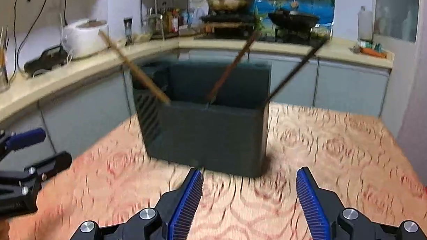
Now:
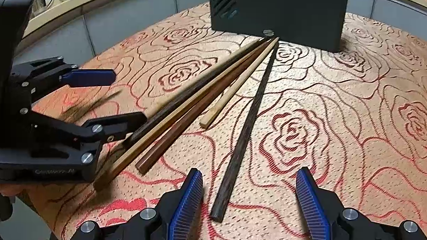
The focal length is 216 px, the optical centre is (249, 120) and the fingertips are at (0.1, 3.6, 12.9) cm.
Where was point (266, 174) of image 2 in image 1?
out of view
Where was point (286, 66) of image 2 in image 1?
[206, 209]
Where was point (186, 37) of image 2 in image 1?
[125, 168]
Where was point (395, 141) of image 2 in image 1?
out of view
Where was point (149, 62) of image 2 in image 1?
[96, 200]
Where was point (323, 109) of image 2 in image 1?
out of view
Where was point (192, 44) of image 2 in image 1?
[129, 179]
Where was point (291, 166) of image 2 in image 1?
out of view
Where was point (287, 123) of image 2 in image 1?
out of view
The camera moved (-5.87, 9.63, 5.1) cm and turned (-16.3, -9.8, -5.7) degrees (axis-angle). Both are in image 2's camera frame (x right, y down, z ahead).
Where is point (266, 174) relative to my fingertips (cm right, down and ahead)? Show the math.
Match in image 1: out of view, so can't triangulate
Depth ≈ 13.7 cm
Right of the camera = (x - centre x) × depth / focal length = (266 - 249) × 13.7 / 216 = 1.1 cm
Down from the camera = (y - centre y) × depth / focal length = (174 - 120) × 13.7 / 216 = 3.4 cm
From the fingertips = (right, down, depth) - fingertips = (1.1, 3.4, 13.7) - (0.1, 3.6, 12.9) = (1.0, -0.2, 0.8) cm
Between the fingers? maybe
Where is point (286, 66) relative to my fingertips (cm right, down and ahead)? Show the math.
Match in image 1: (206, 209)
Lens distortion: too large to triangulate
Depth ≈ 24.0 cm
Right of the camera ≈ 4.2 cm
Down from the camera ≈ -6.2 cm
From the fingertips = (right, down, depth) - fingertips = (4.2, -6.2, 24.0) - (0.1, 3.6, 12.9) = (4.1, -9.8, 11.1) cm
Between the fingers? no
